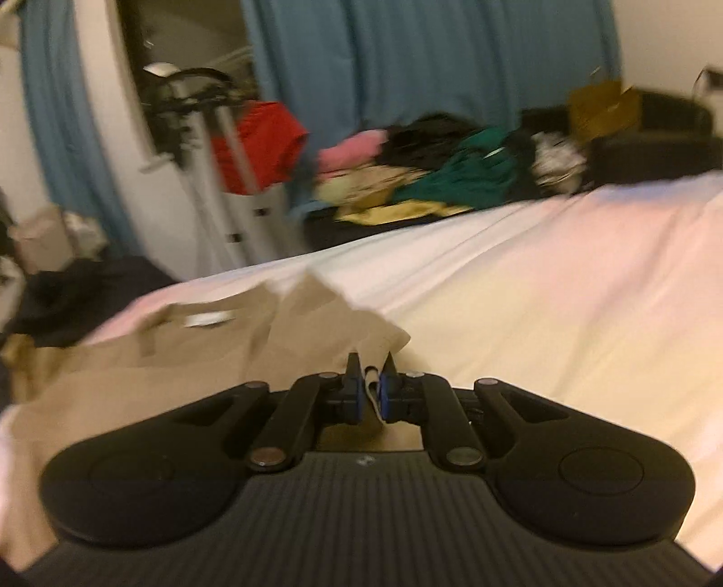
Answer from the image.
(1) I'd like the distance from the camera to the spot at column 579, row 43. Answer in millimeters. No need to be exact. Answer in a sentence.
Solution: The depth at the spot at column 579, row 43 is 1001 mm.
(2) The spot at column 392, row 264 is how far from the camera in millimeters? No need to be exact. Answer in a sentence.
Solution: The camera sees the spot at column 392, row 264 at a depth of 365 mm.
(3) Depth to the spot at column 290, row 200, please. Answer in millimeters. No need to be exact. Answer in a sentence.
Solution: The range from the camera to the spot at column 290, row 200 is 1234 mm.
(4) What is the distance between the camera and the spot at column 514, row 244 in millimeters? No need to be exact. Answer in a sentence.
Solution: The range from the camera to the spot at column 514, row 244 is 319 mm.
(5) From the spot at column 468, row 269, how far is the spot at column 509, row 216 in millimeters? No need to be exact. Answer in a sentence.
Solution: Taking depth into account, the spot at column 468, row 269 and the spot at column 509, row 216 are 126 mm apart.
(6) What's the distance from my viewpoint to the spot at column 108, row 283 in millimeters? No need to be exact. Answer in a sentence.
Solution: The distance between the lens and the spot at column 108, row 283 is 418 mm.
